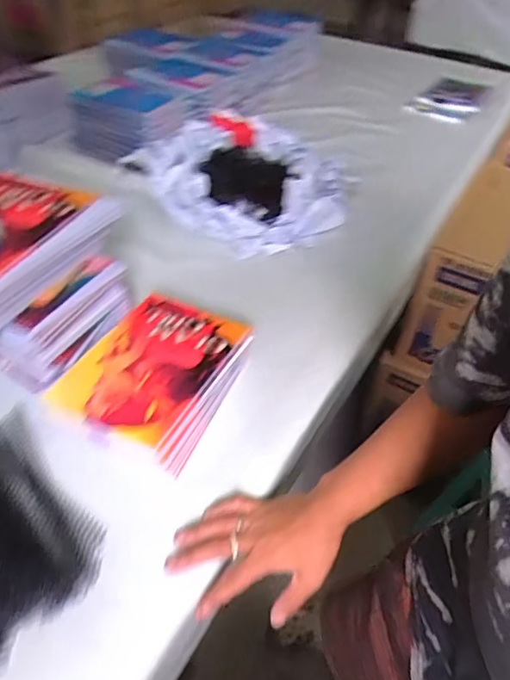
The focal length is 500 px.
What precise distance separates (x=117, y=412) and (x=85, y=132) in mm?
741

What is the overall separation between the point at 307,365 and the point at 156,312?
0.203 meters

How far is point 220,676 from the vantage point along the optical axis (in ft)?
3.520

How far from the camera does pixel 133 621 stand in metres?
0.418

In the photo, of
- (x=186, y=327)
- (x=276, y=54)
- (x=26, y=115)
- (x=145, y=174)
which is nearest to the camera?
(x=186, y=327)

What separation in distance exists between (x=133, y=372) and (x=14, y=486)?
0.158 metres

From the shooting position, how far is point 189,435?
0.510 meters

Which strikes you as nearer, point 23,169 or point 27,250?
point 27,250

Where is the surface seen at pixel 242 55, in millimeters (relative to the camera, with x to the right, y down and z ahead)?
(-31, -703, 1231)

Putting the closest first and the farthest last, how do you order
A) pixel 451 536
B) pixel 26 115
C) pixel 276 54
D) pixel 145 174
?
1. pixel 451 536
2. pixel 145 174
3. pixel 26 115
4. pixel 276 54

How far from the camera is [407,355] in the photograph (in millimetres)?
1097

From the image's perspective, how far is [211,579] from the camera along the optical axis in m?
0.441

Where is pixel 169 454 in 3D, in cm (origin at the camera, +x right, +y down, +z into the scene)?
(-8.4, 11.2, 48.8)

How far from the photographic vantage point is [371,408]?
112.9 cm

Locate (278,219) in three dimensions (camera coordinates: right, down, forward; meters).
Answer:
(0.038, -0.193, 0.799)

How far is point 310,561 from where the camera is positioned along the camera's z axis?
0.443 m

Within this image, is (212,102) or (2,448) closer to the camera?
(2,448)

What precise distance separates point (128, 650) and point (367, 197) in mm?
932

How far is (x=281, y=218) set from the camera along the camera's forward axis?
79.7 centimetres

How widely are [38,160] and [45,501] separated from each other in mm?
793

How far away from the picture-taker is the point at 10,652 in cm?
37.8

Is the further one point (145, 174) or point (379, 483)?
point (145, 174)

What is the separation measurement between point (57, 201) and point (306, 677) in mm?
1090
